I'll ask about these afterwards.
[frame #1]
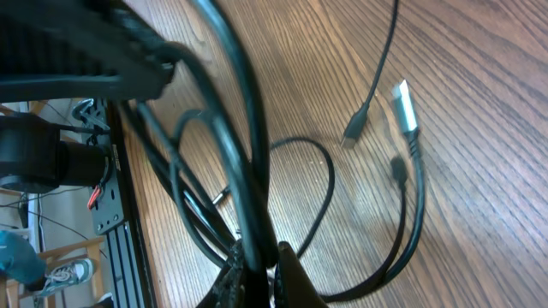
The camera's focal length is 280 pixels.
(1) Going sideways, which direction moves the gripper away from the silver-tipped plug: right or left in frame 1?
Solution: left
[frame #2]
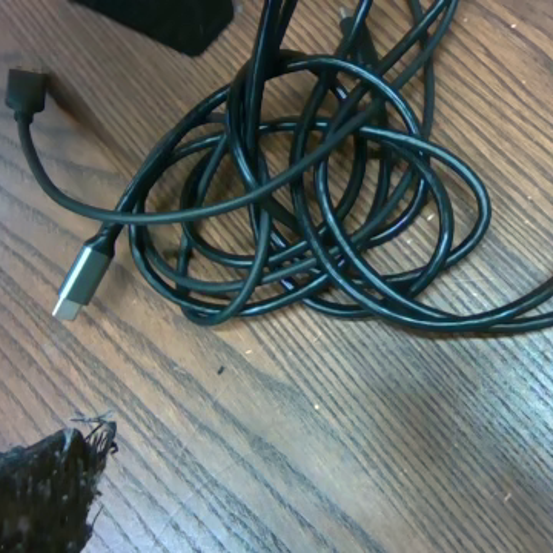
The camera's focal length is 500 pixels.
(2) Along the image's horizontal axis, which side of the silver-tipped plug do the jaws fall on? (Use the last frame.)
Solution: right
